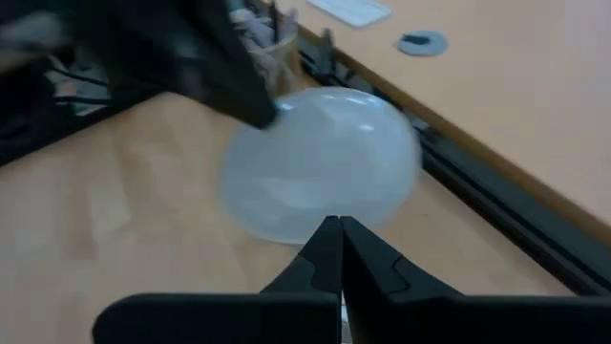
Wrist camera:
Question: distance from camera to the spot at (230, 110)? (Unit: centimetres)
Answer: 13.7

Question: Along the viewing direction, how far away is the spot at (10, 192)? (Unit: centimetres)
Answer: 41.3

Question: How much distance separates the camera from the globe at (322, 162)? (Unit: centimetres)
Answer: 14.0

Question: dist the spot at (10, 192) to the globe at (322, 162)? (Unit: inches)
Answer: 19.3

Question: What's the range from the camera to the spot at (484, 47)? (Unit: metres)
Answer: 0.454

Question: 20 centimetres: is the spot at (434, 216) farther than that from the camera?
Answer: Yes

